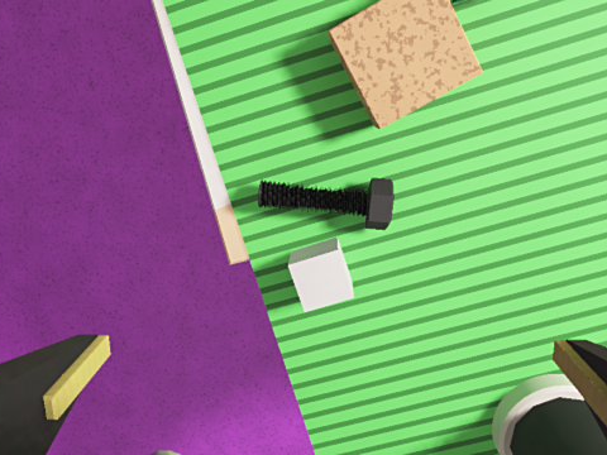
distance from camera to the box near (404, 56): 12.7 inches
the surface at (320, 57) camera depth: 14.2 inches
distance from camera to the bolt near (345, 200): 14.2 inches
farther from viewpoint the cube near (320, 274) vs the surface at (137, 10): the surface at (137, 10)
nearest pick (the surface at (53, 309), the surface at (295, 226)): the surface at (295, 226)
